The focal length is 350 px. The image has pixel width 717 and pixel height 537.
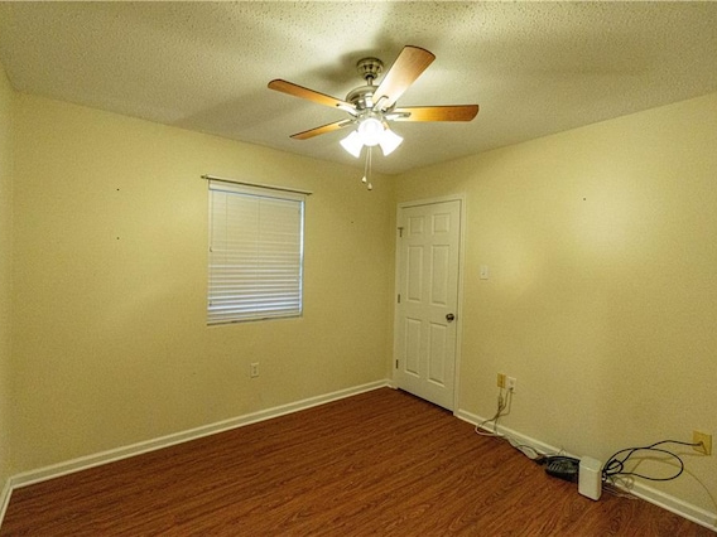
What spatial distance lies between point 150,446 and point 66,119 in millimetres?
2301

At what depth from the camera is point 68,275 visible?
2.23m

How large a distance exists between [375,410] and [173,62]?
307 centimetres

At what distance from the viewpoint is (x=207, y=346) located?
2.79 meters

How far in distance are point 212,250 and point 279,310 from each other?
800mm

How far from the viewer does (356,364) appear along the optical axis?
3.74m

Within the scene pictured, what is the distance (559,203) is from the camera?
2606 millimetres

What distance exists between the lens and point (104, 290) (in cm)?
235

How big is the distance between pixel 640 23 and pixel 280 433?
128 inches

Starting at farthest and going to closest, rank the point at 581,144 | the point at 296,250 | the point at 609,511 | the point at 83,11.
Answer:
the point at 296,250, the point at 581,144, the point at 609,511, the point at 83,11

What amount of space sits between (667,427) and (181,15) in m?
3.31

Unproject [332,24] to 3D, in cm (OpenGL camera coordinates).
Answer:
(-11, 102, -146)

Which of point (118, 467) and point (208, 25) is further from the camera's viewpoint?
point (118, 467)

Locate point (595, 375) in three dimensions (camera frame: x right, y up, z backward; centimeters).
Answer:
(161, -73, -240)

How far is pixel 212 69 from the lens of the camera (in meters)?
1.83

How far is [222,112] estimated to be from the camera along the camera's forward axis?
7.75 ft

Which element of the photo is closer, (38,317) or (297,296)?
(38,317)

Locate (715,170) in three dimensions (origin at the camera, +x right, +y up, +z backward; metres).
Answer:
(1.97, 0.54, -1.96)

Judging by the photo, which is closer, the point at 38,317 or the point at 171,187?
the point at 38,317

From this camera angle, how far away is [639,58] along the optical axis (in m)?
1.66

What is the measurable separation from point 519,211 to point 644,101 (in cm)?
101

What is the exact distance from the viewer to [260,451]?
2.57 m

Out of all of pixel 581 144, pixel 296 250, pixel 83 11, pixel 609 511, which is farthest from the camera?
pixel 296 250
